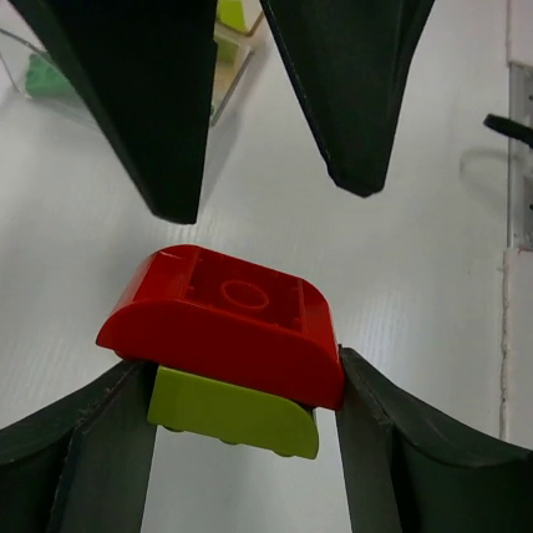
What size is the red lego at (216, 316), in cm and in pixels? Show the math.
Actual span ≈ 5.5 cm
Opposite edges: (125, 292), (337, 348)
Span in the image = sqrt((337 - 125)^2 + (348 - 292)^2) = 219 px
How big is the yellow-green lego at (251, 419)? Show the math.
Actual span ≈ 4.6 cm
Opposite edges: (153, 394), (318, 436)
Span in the image = sqrt((318 - 153)^2 + (436 - 394)^2) = 170 px
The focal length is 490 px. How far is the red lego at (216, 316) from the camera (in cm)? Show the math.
Distance = focal length * actual span / span in the image = 490 * 5.5 / 219 = 12.3 cm
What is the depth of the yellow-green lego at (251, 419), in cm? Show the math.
Distance = focal length * actual span / span in the image = 490 * 4.6 / 170 = 13.3 cm
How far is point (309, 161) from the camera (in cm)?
39.3
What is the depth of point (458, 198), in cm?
41.2
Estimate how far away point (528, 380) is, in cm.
36.7
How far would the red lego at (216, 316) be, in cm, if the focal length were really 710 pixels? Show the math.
Distance = focal length * actual span / span in the image = 710 * 5.5 / 219 = 17.8 cm
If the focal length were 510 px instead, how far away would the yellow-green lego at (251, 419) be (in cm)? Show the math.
Distance = focal length * actual span / span in the image = 510 * 4.6 / 170 = 13.8 cm
